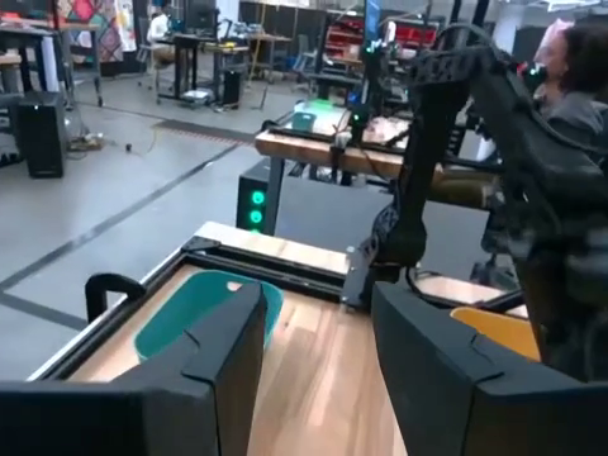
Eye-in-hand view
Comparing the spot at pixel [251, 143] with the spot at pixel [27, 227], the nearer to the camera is the spot at pixel [27, 227].
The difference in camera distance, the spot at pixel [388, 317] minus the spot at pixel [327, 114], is -2.09 m.
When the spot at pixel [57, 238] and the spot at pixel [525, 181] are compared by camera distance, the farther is the spot at pixel [57, 238].
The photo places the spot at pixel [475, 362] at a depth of 0.06 m.
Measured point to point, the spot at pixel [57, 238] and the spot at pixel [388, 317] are 2.82 m apart.
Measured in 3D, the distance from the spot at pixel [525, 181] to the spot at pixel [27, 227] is 2.92 m.
